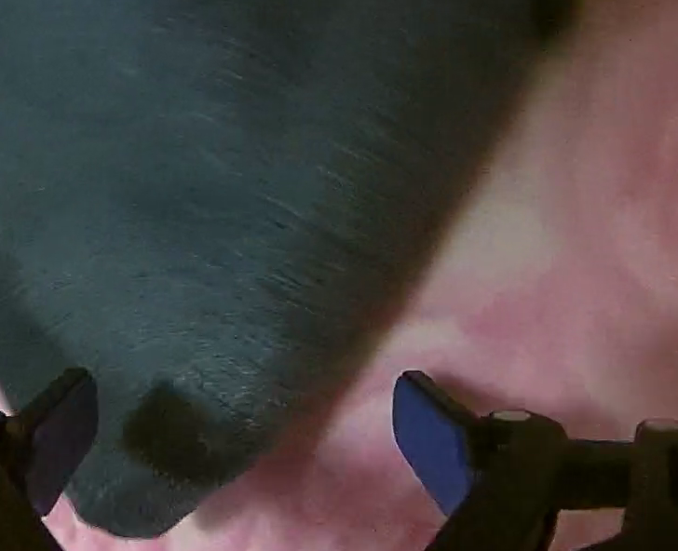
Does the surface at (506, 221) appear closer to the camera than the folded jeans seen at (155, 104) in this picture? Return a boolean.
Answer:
true
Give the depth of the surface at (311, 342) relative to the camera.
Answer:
Approximately 178 mm.
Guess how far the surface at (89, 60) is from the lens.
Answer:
Close to 229 mm.
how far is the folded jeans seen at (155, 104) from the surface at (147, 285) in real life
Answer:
About 59 mm.
